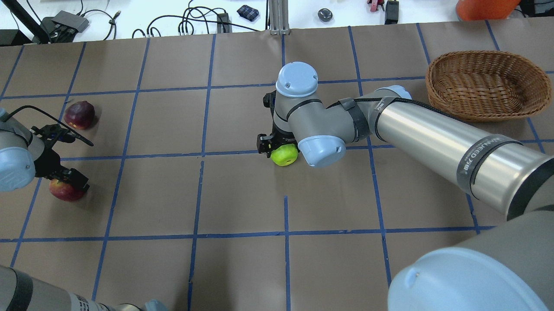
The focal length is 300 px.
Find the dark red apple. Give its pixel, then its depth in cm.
(80, 115), 90.2 cm
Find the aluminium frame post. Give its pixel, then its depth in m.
(278, 10), 0.973 m
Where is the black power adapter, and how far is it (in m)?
(392, 7), 1.179 m
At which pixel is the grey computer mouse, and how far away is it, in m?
(325, 14), 1.195 m
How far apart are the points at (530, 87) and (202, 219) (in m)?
1.019
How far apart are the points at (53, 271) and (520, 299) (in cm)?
96.4
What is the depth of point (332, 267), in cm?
74.7
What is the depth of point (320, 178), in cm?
84.3
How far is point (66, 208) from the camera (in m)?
0.848
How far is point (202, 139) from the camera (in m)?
0.914
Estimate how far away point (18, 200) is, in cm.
86.7
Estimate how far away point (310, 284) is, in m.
0.732
